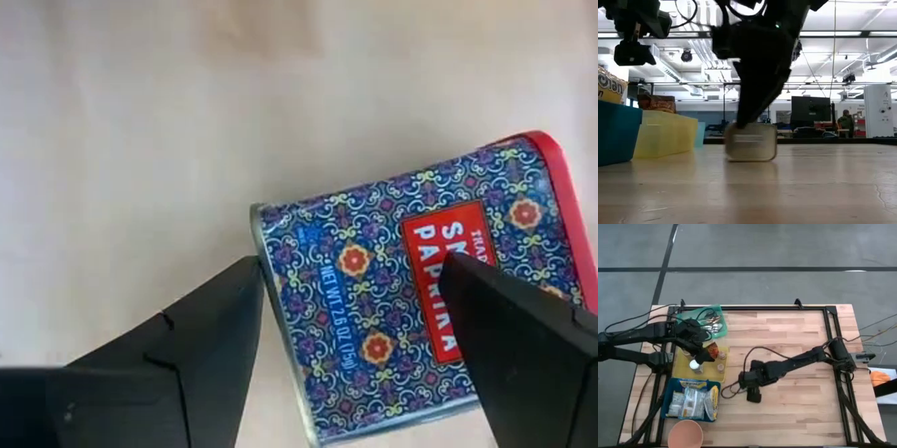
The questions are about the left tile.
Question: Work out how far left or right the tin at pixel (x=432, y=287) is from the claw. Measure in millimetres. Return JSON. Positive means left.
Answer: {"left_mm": -15}

